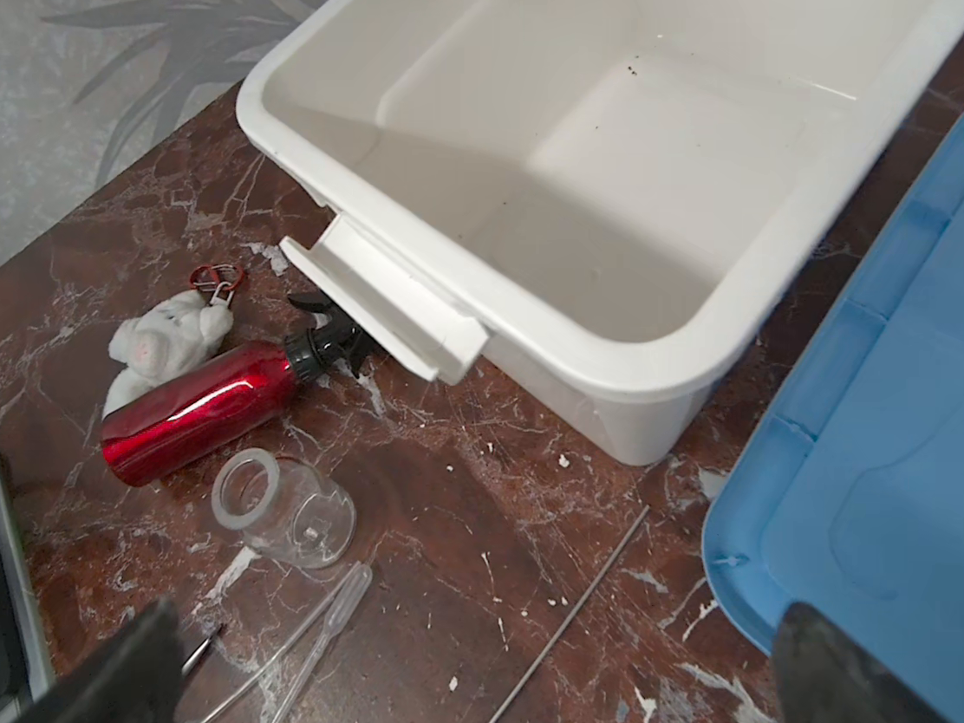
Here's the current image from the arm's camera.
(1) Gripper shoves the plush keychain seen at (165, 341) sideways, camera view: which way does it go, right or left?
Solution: Left
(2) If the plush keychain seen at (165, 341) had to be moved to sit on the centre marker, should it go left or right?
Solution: Right
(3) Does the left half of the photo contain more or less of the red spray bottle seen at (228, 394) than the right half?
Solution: More
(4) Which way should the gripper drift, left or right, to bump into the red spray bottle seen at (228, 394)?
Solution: Left
